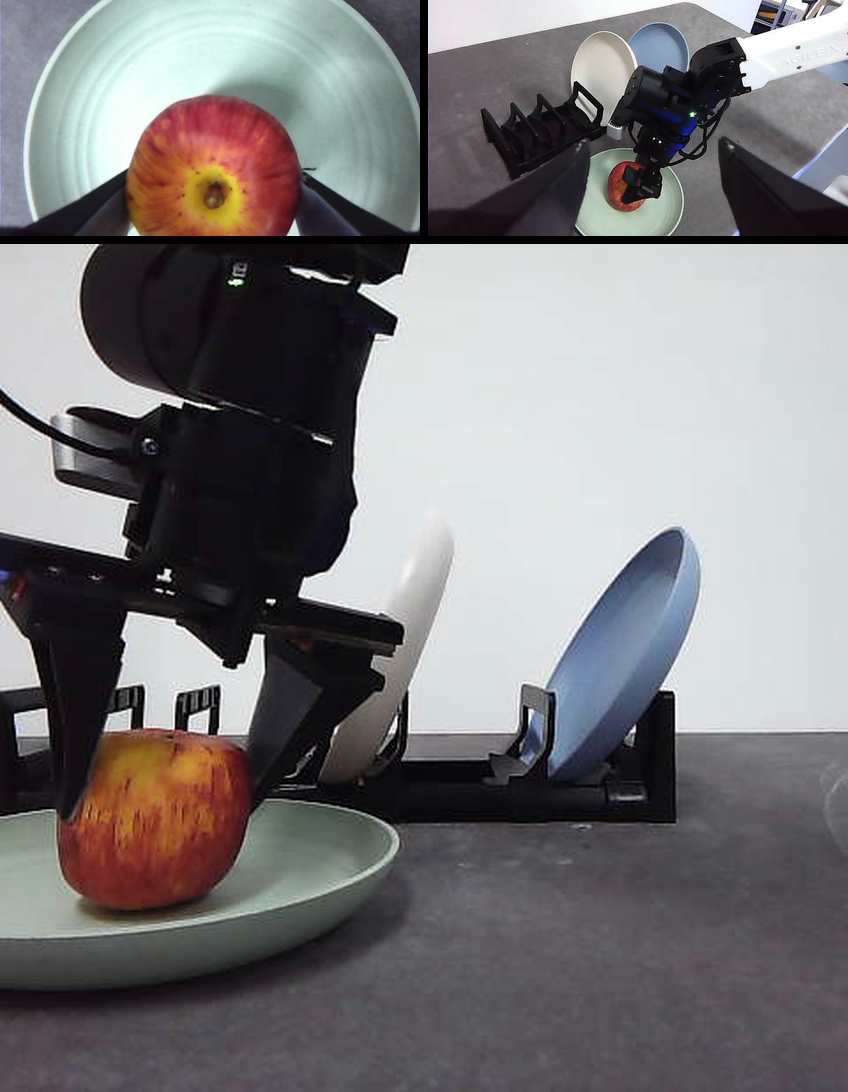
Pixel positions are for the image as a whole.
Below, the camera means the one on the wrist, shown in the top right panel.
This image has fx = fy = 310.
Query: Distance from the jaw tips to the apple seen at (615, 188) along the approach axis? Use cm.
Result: 30.7cm
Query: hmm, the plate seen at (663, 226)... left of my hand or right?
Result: right
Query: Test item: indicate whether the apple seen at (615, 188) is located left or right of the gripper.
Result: left
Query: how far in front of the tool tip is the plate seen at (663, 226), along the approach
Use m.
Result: 0.292m
